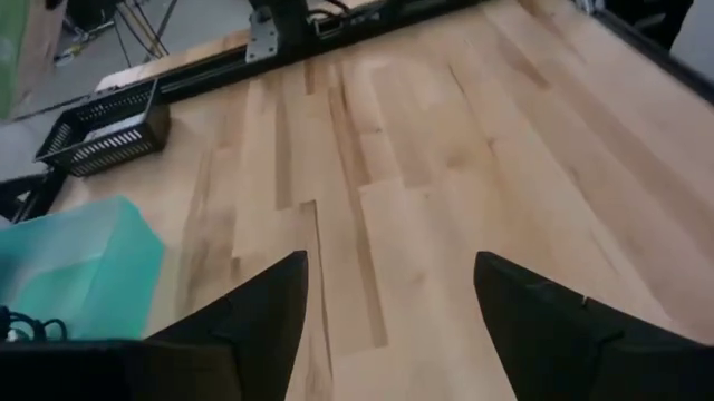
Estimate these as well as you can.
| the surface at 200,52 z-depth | 67.2 cm |
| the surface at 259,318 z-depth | 6.6 cm |
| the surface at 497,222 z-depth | 30.7 cm |
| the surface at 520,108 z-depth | 38.1 cm |
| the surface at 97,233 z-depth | 36.3 cm |
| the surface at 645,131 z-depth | 32.6 cm |
